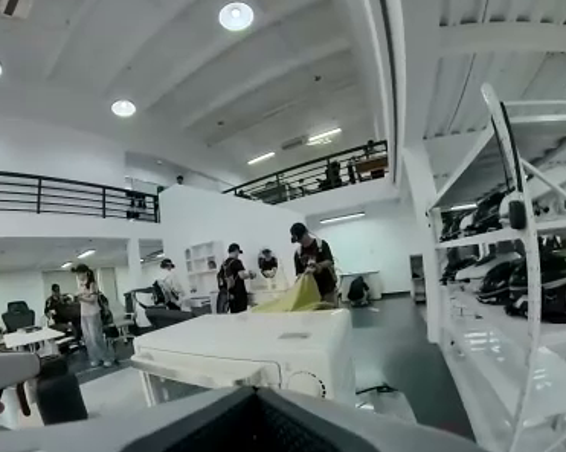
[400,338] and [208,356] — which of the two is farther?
[400,338]

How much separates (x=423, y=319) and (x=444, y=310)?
4.151ft

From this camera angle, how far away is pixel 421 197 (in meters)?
2.557

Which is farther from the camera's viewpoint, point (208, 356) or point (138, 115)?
point (138, 115)

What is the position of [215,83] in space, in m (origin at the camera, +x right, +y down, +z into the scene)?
(-1.522, -3.504, 5.203)

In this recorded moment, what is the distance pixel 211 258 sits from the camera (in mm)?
4611

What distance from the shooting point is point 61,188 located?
143.61 inches

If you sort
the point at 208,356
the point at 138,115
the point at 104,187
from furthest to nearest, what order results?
the point at 138,115 → the point at 104,187 → the point at 208,356

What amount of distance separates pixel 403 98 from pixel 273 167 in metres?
5.763

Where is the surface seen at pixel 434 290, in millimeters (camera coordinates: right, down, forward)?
(1756, 674, 2368)

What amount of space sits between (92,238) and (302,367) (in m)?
5.651

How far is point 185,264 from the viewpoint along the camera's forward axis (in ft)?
15.897

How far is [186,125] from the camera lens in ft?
20.556

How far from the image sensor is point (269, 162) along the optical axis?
295.79 inches

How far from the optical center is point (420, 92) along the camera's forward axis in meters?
1.706

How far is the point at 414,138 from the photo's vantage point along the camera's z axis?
2467 mm

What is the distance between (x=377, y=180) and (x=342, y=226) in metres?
1.326

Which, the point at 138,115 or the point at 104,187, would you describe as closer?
the point at 104,187

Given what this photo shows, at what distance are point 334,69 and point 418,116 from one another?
4.059m

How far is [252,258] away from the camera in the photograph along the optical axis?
4.339m

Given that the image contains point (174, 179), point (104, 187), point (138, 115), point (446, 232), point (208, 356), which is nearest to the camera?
point (208, 356)

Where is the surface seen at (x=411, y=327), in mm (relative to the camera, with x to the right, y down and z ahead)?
(1956, 1430, 3026)

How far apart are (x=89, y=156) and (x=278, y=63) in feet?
15.820
